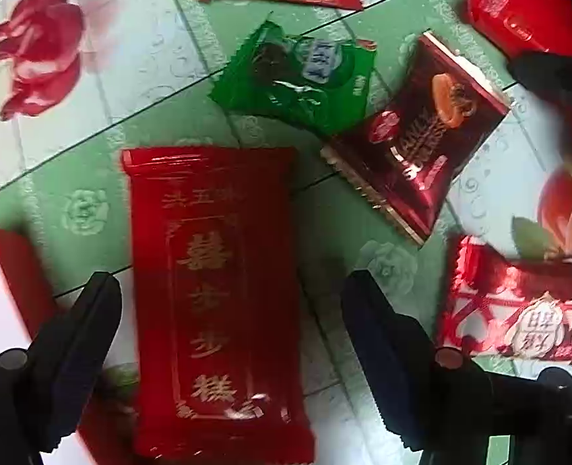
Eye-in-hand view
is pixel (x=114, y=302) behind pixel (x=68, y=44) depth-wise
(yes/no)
No
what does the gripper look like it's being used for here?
it looks like it's lining up to pick up a wrapped snack from a patterned surface.
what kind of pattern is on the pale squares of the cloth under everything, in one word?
floral
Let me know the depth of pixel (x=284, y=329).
12.8 cm
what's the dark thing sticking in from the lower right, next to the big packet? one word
gripper
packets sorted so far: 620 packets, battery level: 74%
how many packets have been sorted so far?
620 packets have been sorted so far.
